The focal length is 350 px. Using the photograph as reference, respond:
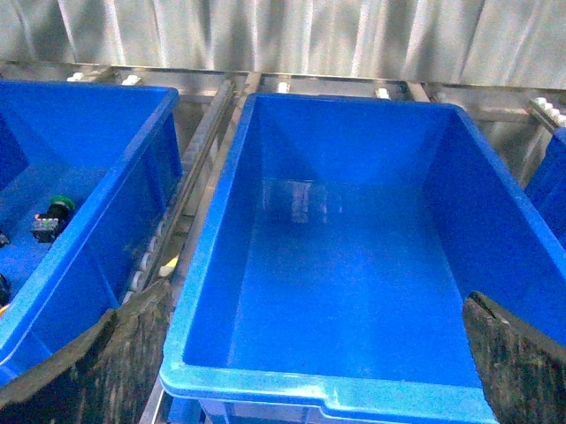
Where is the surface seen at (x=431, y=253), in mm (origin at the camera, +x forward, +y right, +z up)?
(574, 243, -59)

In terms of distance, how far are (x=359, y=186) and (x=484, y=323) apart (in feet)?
2.086

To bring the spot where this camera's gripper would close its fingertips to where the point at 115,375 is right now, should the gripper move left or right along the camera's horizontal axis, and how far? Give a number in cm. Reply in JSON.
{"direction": "left", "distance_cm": 4.4}

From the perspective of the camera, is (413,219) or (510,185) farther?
(413,219)

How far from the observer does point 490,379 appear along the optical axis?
8.9 centimetres

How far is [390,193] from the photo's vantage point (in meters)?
0.698

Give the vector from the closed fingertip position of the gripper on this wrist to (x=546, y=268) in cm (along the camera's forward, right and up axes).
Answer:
(24.0, 24.9, -2.9)

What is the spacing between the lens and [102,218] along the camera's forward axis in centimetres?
39.8

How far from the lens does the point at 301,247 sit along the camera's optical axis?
0.579 m

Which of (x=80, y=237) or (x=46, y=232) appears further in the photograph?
(x=46, y=232)

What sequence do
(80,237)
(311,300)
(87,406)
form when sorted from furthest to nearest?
1. (311,300)
2. (80,237)
3. (87,406)

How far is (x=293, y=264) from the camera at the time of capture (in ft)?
1.810

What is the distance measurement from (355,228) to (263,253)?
16.9 centimetres

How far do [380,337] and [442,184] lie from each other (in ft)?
0.997

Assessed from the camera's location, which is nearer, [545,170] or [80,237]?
[80,237]

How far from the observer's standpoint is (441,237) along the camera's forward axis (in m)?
0.595

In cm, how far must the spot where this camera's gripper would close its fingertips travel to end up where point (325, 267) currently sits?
45.2

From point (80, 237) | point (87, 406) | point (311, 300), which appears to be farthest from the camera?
point (311, 300)

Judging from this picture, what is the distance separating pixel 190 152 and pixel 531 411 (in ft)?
2.129

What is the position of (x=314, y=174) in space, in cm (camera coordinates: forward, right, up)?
(70.4, 6.4, 8.5)

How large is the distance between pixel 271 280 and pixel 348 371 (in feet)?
0.550

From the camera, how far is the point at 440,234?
600mm

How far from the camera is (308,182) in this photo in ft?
2.363

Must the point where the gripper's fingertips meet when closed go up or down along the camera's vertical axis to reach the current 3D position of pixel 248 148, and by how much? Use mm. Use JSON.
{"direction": "up", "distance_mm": 132}

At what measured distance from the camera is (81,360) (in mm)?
69

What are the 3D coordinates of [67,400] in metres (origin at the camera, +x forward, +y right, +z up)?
(0.061, -0.037, -0.032)

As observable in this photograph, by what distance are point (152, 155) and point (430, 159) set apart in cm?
49.6
